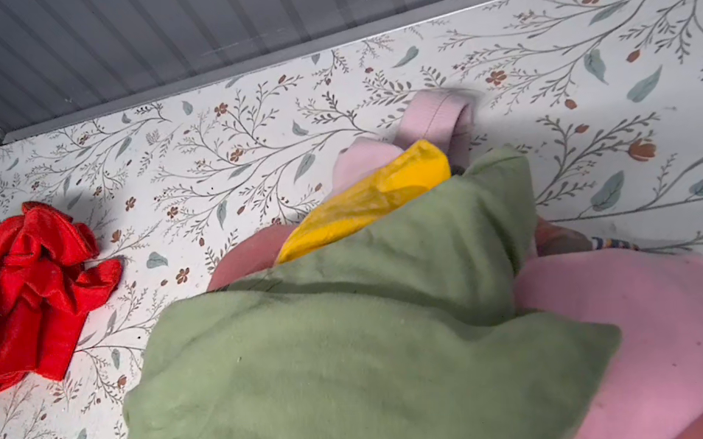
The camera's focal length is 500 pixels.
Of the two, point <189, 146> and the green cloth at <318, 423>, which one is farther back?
Point <189, 146>.

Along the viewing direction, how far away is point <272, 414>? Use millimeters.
About 208 millimeters.

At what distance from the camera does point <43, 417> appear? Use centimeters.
About 46.1 centimeters.

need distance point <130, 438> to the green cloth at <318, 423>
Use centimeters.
About 12.1 centimeters.

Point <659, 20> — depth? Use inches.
About 15.8 inches.

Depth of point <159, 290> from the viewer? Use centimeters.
About 47.9 centimeters.

